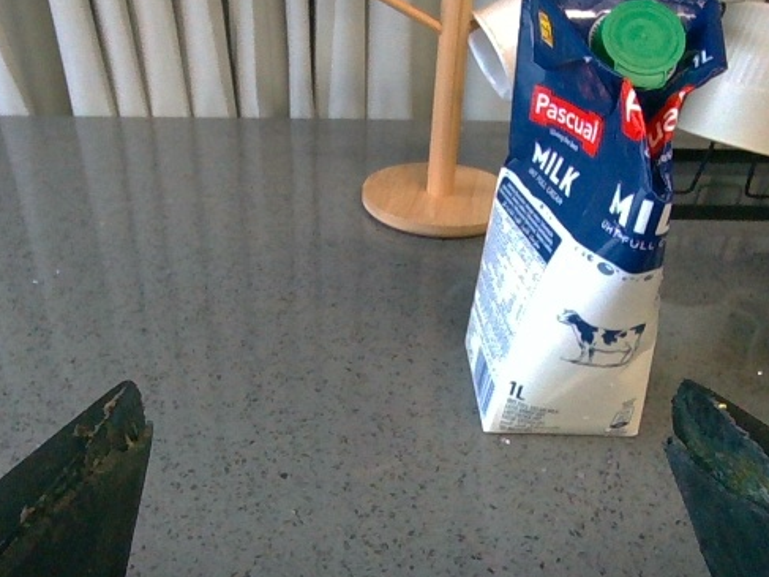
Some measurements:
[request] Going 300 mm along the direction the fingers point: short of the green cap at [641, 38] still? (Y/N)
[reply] N
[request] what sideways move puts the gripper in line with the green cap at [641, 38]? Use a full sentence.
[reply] The left-right offset of the green cap at [641, 38] with respect to the end effector is 3.9 in right.
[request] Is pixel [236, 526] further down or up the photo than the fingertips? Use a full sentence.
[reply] In the photo, pixel [236, 526] appears further down.
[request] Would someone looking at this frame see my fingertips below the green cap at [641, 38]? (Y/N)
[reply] Y.
